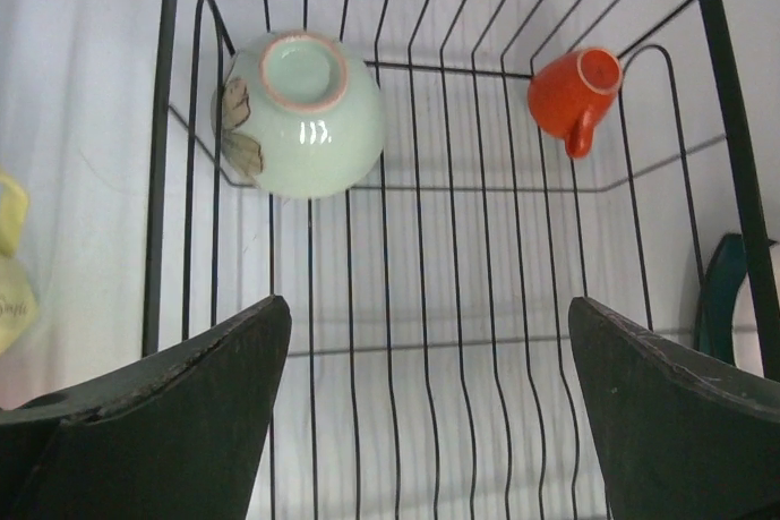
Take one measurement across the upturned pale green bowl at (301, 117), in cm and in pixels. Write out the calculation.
Real size ≈ 10.3 cm
Opposite edges: (292, 30), (302, 198)
Size in pixels = √((302 − 292)² + (198 − 30)²) = 168 px
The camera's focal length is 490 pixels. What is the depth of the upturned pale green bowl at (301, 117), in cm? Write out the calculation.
Distance from the camera = focal length × real size / size in pixels = 490 × 10.3 / 168 = 30.0 cm
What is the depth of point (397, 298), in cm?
36.6
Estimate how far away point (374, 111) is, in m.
0.323
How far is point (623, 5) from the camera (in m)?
0.473
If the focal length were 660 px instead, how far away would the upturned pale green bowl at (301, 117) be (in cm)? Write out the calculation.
Distance from the camera = focal length × real size / size in pixels = 660 × 10.3 / 168 = 40.5 cm
